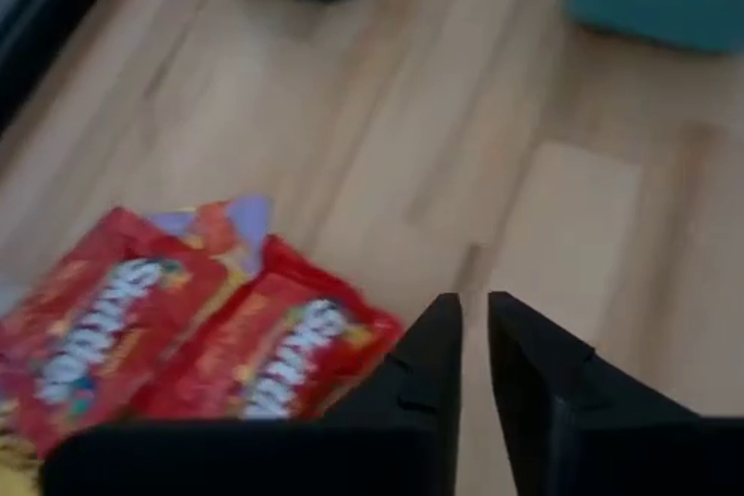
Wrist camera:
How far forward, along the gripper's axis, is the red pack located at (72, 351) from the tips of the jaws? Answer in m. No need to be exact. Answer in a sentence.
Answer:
The red pack located at (72, 351) lies ahead of the gripper tips, along the gripper axis, by 0.05 m.
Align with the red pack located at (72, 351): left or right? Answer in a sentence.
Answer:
Relative to my fingers, the red pack located at (72, 351) is on my left.
